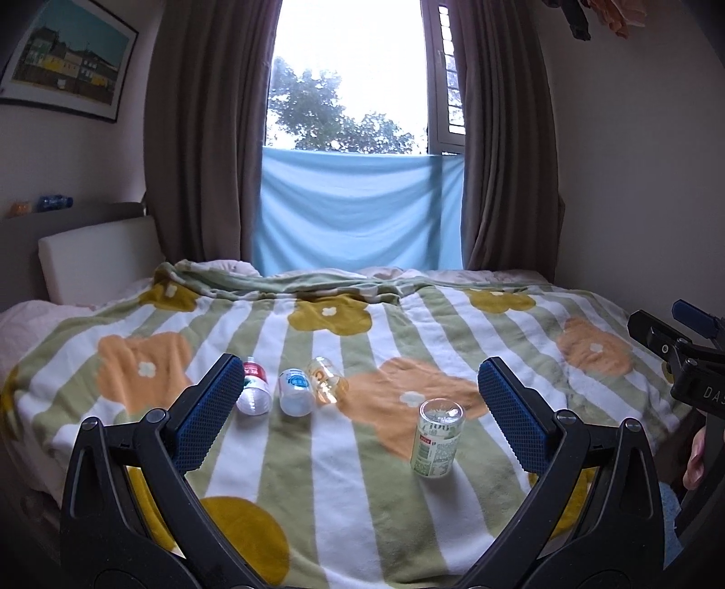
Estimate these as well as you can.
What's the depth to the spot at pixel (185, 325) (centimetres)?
62.6cm

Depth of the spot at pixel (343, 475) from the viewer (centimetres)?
30.8cm

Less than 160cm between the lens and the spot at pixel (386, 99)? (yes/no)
Yes

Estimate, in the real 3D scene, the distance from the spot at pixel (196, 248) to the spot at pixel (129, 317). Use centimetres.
61.3cm

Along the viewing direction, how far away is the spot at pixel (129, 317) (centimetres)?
58.2cm

